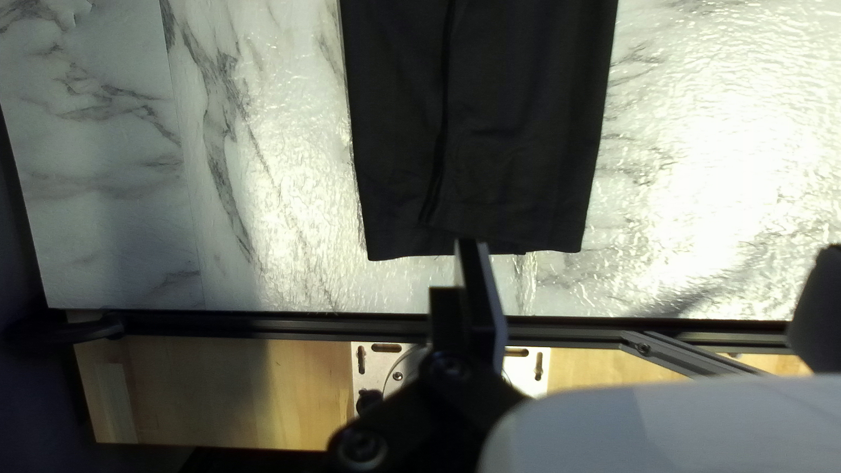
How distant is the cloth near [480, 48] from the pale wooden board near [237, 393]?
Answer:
Roughly 0.400 m
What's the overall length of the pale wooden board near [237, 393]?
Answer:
Roughly 0.280 m
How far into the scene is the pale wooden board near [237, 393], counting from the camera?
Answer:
Roughly 0.574 m
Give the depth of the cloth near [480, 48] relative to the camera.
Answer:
Roughly 0.433 m
